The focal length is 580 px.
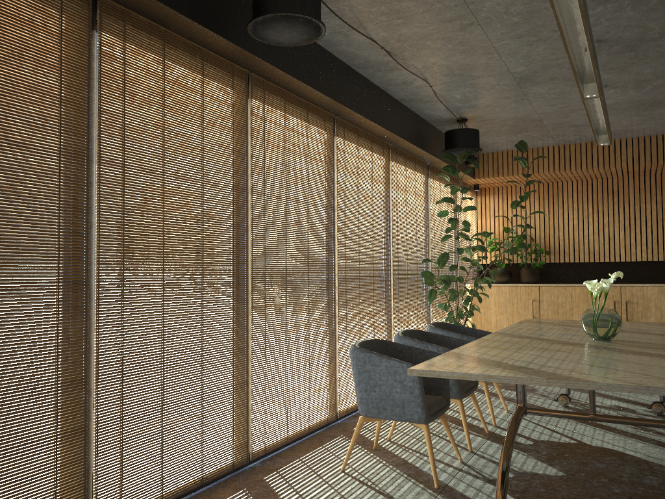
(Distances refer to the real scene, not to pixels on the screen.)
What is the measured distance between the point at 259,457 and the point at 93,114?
111 inches

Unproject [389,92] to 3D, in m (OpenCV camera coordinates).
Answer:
(0.64, -1.76, 6.45)

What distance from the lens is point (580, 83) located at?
4331mm

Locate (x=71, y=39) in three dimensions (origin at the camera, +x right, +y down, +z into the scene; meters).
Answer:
(-1.41, -1.14, 3.12)

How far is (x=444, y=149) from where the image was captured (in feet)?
27.4

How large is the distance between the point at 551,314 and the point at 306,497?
7.02 meters

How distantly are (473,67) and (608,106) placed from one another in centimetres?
243

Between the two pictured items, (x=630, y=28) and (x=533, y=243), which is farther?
(x=533, y=243)

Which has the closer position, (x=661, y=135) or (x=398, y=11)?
(x=398, y=11)

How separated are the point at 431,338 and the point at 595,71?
271 centimetres

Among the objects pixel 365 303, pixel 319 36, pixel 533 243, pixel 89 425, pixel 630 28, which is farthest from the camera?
pixel 533 243

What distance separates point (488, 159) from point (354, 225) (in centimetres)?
449

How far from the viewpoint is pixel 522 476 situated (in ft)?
13.6

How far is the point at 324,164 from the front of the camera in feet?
18.4

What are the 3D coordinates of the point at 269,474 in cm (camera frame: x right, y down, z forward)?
(-47, 166, 424)

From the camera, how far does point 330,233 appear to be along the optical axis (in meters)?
5.67

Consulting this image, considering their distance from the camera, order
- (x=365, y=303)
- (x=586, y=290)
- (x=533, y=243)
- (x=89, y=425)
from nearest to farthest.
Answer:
(x=89, y=425) < (x=365, y=303) < (x=586, y=290) < (x=533, y=243)

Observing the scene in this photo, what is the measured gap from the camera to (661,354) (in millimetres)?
3756

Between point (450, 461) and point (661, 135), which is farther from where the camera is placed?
point (661, 135)

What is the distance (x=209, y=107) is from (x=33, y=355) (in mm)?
2072

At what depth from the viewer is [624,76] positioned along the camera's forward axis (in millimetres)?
5980

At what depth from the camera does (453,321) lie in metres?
8.43

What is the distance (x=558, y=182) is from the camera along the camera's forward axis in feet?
33.6
